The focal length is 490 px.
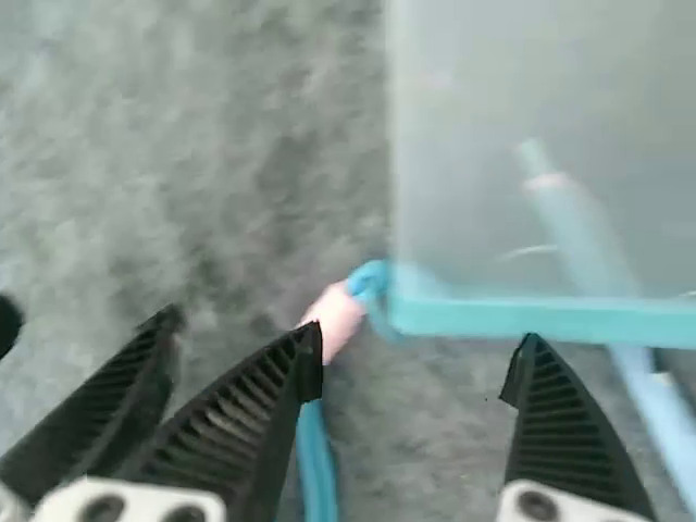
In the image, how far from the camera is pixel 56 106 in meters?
0.17

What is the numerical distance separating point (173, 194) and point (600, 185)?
0.443ft

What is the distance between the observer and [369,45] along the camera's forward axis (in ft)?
0.48

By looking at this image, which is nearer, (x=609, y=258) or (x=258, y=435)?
(x=258, y=435)

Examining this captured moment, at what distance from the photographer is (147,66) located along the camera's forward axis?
0.16 meters

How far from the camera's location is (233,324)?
0.17 m

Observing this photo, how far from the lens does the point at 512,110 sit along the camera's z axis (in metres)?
0.14

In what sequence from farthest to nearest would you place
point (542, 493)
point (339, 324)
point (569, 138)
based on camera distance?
point (339, 324)
point (569, 138)
point (542, 493)

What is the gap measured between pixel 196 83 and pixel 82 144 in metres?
0.05

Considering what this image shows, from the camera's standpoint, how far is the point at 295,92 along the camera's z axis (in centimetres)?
15.3

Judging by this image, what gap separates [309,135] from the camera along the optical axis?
0.15 m

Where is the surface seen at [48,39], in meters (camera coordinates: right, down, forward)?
(-0.109, -0.078, 0.171)

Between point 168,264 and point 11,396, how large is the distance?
0.10 m

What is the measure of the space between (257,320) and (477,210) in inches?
3.26

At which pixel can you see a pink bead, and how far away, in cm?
(338, 310), 15.6 cm

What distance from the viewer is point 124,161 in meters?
0.17

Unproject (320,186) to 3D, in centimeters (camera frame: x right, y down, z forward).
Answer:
(-1.2, -2.4, 15.6)

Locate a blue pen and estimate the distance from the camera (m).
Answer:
[571,223], 0.140 m

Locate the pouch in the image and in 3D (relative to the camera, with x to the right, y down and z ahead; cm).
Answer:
(522, 162), at (4.7, -2.8, 14.0)

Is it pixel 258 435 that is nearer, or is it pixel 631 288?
pixel 258 435
